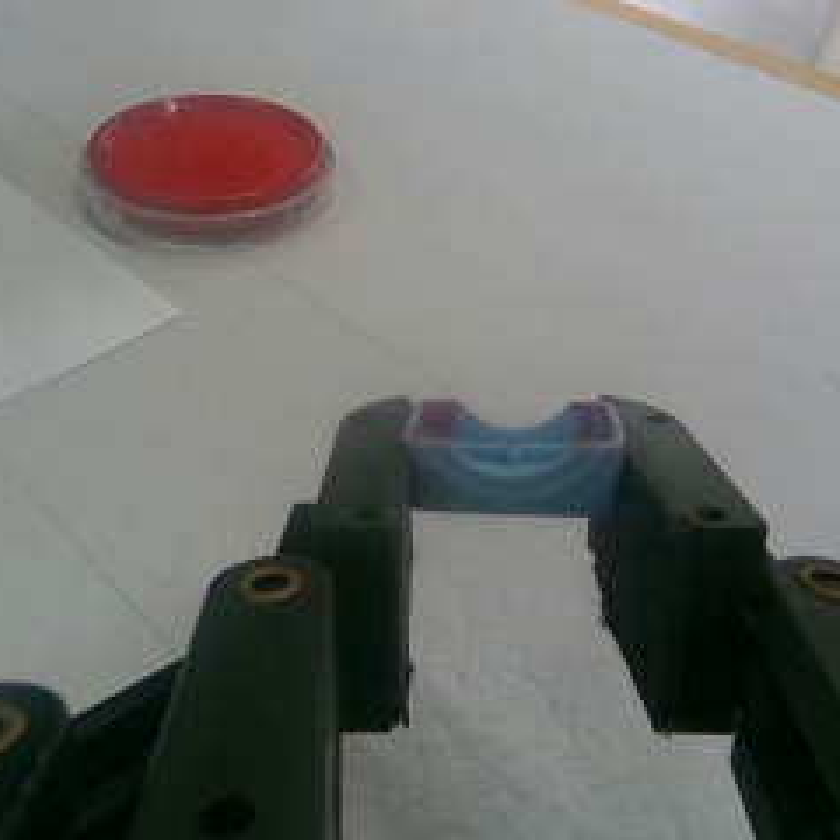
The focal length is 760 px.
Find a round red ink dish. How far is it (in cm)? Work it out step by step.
Location: (208, 166)
Edges: (85, 169), (330, 169)
Size in pixels = 330 - 85 = 245 px
Actual size ≈ 7.5 cm
Distance from the camera = focal length * actual size / size in pixels = 760 * 7.5 / 245 = 23.3 cm
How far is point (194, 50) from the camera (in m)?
0.336
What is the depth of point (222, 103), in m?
0.269
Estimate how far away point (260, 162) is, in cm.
24.8
